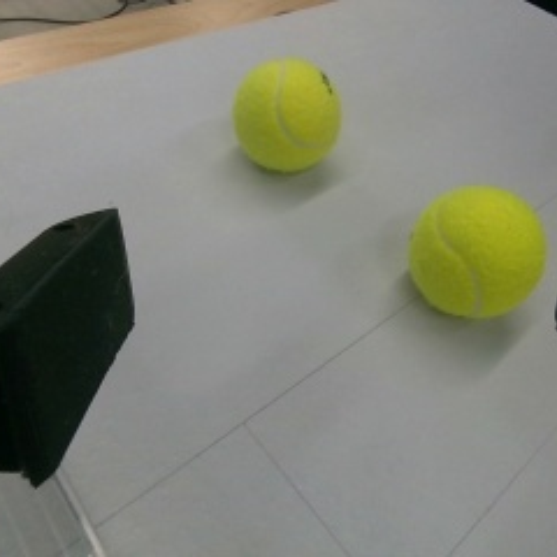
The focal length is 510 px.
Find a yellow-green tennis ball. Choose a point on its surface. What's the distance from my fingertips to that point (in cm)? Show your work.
Where the fingertips would meet: at (335, 256), depth ≈ 10.8 cm
Yellow-green tennis ball: at (479, 237), depth ≈ 22.5 cm
Ahead = object depth - fingertip depth = 22.5 - 10.8 = 11.7 cm
Right of the fingertips ≈ 7.0 cm
Down from the fingertips ≈ -1.4 cm
Distance = sqrt(ahead^2 + right^2 + down^2) = sqrt(11.7^2 + 7.0^2 + (-1.4)^2) = 13.7 cm
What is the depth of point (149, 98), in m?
0.357
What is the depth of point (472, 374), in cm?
24.7
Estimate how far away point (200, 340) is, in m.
0.238
